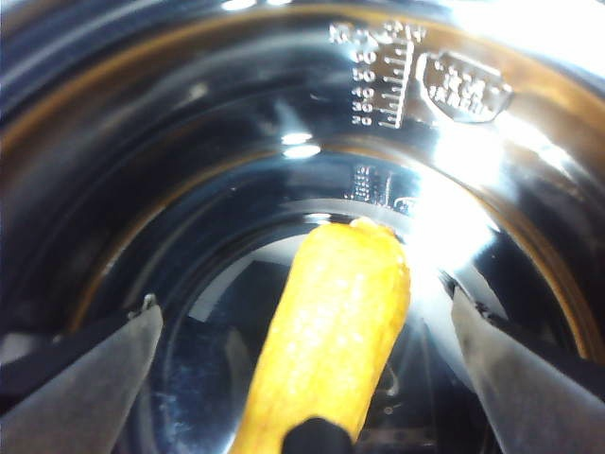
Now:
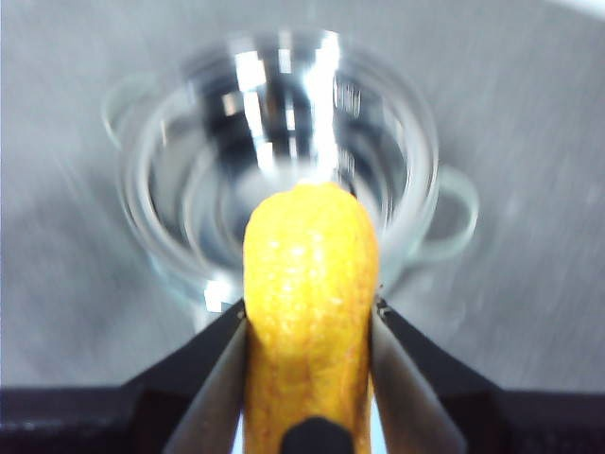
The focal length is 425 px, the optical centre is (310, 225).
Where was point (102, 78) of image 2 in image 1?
out of view
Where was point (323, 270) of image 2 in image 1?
moved
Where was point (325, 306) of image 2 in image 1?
moved
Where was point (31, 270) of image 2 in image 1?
out of view
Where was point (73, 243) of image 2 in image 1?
out of view
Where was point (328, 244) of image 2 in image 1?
moved
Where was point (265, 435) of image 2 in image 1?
moved
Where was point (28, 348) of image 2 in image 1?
out of view
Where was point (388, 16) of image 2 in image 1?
out of view
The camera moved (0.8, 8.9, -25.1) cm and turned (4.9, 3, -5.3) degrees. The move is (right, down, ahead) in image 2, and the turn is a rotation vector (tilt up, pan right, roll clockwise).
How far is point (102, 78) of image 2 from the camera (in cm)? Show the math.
In image 1: out of view, so can't triangulate
Depth by eye ≈ 53.0 cm
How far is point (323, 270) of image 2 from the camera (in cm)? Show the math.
In image 1: it moved, so can't triangulate
Depth by eye ≈ 10.1 cm
